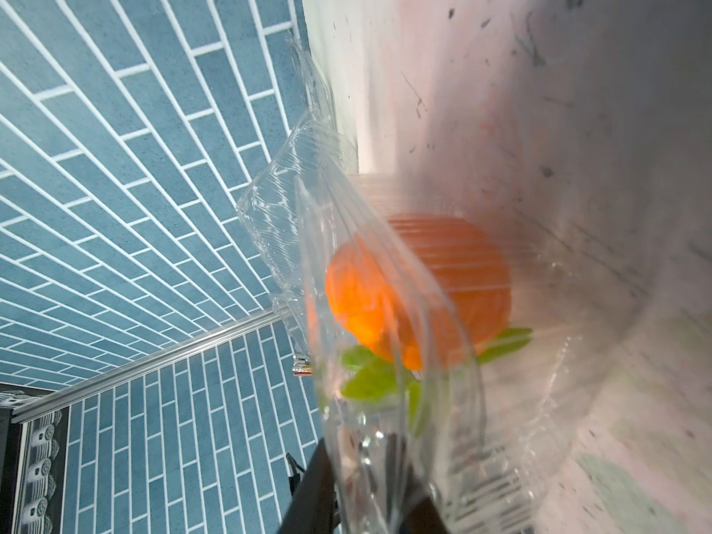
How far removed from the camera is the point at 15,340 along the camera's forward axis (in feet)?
1.888

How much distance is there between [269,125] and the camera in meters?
0.441

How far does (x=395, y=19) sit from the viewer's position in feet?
0.497

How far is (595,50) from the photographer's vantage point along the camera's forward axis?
0.233 feet

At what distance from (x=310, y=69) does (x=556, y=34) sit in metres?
0.304

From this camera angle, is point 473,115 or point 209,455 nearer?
point 473,115

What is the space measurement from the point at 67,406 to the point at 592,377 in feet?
3.777

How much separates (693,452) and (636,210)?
0.061m

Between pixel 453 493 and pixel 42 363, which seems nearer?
pixel 453 493

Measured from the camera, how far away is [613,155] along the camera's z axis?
74 millimetres

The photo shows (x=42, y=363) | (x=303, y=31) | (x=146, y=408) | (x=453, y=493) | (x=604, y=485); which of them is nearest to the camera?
(x=453, y=493)

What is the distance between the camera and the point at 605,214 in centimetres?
8.0

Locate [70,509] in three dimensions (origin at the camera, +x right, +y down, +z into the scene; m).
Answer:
(-0.684, 0.541, 0.689)

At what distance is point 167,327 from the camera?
0.749m

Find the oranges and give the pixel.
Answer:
(462, 276)

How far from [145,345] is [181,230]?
1.416 ft

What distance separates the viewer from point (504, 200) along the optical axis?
11.6 centimetres

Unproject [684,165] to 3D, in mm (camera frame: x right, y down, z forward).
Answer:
(66, -19, 62)
